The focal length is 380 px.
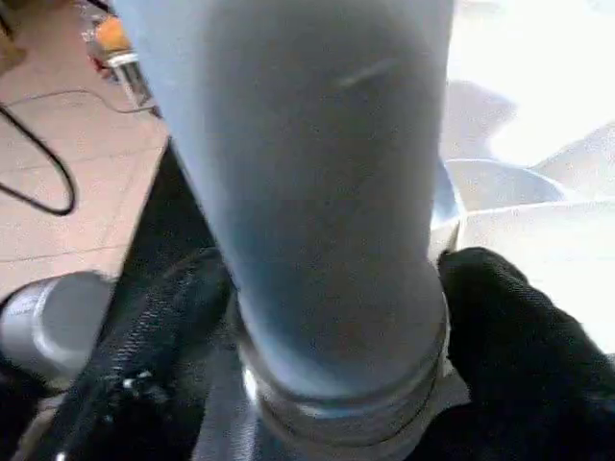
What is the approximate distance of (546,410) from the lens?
0.061m

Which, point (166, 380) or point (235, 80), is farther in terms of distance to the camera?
point (166, 380)

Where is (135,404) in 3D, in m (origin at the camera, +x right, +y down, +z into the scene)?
(-0.027, 0.027, 0.059)

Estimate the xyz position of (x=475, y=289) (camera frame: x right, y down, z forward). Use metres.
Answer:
(0.036, 0.012, 0.080)

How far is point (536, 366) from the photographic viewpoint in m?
0.064

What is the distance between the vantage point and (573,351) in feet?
0.203

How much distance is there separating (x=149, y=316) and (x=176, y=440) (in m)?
0.023

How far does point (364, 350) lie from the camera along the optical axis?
3.00 inches

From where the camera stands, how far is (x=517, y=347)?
68 millimetres

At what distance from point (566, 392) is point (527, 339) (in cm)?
1.1

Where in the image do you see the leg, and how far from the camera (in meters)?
[317, 192], 0.053 meters

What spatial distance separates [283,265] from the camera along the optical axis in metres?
0.063

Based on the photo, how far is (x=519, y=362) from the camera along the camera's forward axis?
0.067 metres

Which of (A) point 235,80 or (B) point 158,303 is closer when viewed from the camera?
(A) point 235,80

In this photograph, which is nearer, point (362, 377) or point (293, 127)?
point (293, 127)

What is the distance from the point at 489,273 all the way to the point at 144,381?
70mm

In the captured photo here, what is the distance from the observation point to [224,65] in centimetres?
4.4

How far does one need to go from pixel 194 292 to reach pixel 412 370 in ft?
0.160
